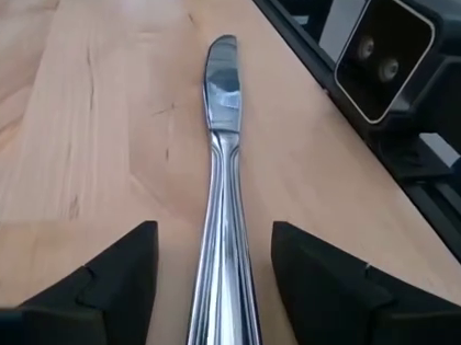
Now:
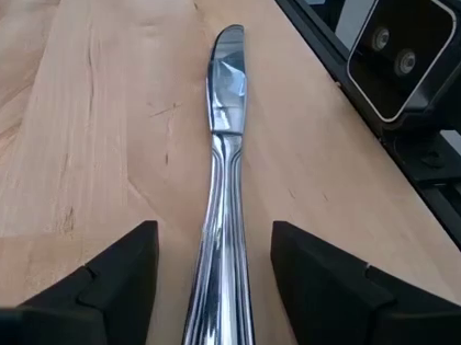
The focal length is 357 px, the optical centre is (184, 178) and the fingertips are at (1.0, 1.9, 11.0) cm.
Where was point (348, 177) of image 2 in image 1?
[339, 177]
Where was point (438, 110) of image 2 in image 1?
[419, 112]
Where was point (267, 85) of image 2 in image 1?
[260, 90]
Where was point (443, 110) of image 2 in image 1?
[424, 113]
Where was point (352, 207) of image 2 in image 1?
[343, 205]
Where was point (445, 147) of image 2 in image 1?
[424, 148]
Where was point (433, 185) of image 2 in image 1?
[415, 182]
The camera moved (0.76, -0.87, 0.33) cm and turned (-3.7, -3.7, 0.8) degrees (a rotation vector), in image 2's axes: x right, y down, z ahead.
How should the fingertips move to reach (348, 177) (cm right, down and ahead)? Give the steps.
Match in image 1: (339, 177)
Lens distortion: small
Without the rotation = (339, 177) rotated by (3.7, 3.7, -0.8) degrees = (367, 151)
Disparity in y = 151 − 177 = -26 px
Pixels from centre = 151 − 178 = -27 px
Depth = (focal length × move down − pixels from centre × move ahead) ÷ disparity = (357 × (-0.87) − (-27) × 0.33) ÷ (-26) = (-310.59 − (-8.91)) ÷ (-26) = -301.68 ÷ (-26) = 11.6 cm
Right of the camera = (x − centre x) × depth ÷ focal length = (348 − 184) × 11.6 ÷ 357 = 5.3 cm
Down from the camera = (y − centre y) × depth ÷ focal length = (177 − 178) × 11.6 ÷ 357 = 0.0 cm
From the fingertips = (right, down, depth) − fingertips = (5.3, 0.0, 11.6) − (1.0, 1.9, 11.0) = (4.3, -1.9, 0.6) cm
Between the fingers? maybe
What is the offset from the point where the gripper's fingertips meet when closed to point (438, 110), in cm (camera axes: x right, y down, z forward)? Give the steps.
Match in image 1: (419, 112)
Lens distortion: small
Without the rotation = (419, 112) rotated by (3.7, 3.7, -0.8) degrees = (456, 80)
Disparity in y = 80 − 110 = -30 px
Pixels from centre = 80 − 178 = -98 px
Depth = (focal length × move down − pixels from centre × move ahead) ÷ disparity = (357 × (-0.87) − (-98) × 0.33) ÷ (-30) = (-310.59 − (-32.34)) ÷ (-30) = -278.25 ÷ (-30) = 9.3 cm
Right of the camera = (x − centre x) × depth ÷ focal length = (438 − 184) × 9.3 ÷ 357 = 6.6 cm
Down from the camera = (y − centre y) × depth ÷ focal length = (110 − 178) × 9.3 ÷ 357 = -1.8 cm
From the fingertips = (right, down, depth) − fingertips = (6.6, -1.8, 9.3) − (1.0, 1.9, 11.0) = (5.6, -3.7, -1.7) cm
Between the fingers? no
